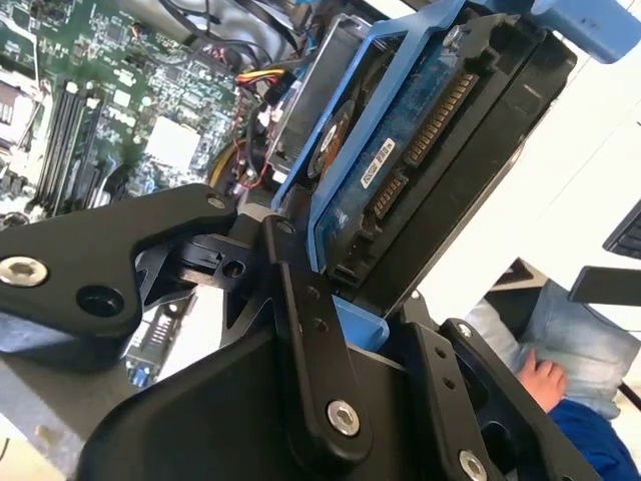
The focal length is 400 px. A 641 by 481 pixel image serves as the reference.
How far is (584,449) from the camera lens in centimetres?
86.0

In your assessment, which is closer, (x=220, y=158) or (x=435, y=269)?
(x=220, y=158)

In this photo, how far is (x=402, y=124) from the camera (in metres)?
0.113

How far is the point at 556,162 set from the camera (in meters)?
0.486

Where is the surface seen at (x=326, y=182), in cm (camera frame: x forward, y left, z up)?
(14.1, -0.3, 2.0)

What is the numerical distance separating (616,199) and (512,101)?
658 millimetres

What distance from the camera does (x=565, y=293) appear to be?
37.36 inches

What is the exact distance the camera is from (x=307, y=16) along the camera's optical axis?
0.256m

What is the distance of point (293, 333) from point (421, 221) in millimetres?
47

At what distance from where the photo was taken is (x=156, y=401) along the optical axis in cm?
6.3

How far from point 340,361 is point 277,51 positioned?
0.385 meters

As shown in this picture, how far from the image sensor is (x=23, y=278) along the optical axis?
6.5 centimetres

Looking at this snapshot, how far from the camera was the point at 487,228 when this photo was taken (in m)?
0.524

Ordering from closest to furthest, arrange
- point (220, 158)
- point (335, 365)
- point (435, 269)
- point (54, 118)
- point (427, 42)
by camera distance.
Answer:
point (335, 365)
point (427, 42)
point (220, 158)
point (54, 118)
point (435, 269)

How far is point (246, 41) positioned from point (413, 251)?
355 millimetres

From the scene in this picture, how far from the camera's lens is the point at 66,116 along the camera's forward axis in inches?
15.79

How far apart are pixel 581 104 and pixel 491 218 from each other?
6.43 inches

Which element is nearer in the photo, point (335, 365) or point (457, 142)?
point (335, 365)

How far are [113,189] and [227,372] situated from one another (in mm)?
420

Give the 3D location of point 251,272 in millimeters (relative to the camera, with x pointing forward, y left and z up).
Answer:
(115, 19, -10)

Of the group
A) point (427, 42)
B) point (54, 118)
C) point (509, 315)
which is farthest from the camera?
point (509, 315)

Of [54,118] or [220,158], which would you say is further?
[54,118]

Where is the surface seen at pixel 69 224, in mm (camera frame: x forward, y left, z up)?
(80, 51, 3)
